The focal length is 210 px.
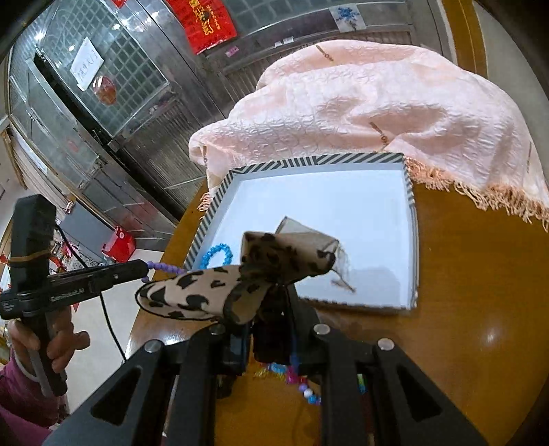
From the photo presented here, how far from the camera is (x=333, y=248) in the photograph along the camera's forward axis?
0.287ft

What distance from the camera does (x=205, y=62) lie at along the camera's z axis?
498 millimetres

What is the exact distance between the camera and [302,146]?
37.2 cm

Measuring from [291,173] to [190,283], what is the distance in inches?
12.74

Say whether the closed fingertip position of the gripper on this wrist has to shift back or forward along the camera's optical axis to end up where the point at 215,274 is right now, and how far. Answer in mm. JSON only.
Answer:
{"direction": "back", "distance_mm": 35}

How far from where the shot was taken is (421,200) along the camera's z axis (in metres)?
0.241

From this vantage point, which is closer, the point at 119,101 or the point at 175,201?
the point at 119,101

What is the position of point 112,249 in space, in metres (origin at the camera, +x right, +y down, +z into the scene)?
(-1.875, 0.185, 2.068)

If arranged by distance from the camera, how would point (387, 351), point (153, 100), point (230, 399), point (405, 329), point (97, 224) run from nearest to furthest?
1. point (387, 351)
2. point (405, 329)
3. point (230, 399)
4. point (153, 100)
5. point (97, 224)

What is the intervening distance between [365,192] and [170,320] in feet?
1.271

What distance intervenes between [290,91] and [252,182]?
216 millimetres

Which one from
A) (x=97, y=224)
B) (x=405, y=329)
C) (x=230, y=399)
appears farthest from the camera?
(x=97, y=224)

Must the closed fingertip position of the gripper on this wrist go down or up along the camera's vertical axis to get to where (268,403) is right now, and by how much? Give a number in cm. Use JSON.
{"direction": "down", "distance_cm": 16.2}

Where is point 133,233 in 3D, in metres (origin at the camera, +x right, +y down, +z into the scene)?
(-1.699, -0.017, 2.322)

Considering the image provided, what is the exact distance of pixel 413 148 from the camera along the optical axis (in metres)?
0.266

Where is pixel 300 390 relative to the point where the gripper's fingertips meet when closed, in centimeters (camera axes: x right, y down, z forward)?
(3.8, 13.7, 5.5)

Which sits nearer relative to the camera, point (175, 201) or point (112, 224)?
point (175, 201)

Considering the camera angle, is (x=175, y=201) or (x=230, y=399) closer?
(x=230, y=399)

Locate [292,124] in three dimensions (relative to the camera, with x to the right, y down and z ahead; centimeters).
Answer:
(4.7, -19.0, 32.5)

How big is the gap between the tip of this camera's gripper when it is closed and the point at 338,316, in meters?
0.133

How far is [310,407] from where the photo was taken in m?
0.168

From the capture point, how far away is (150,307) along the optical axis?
8.6cm

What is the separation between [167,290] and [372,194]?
0.291 metres

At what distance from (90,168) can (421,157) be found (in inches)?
77.12

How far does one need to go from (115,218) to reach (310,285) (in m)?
2.637

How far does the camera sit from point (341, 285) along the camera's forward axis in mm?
235

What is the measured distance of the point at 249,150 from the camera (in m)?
0.417
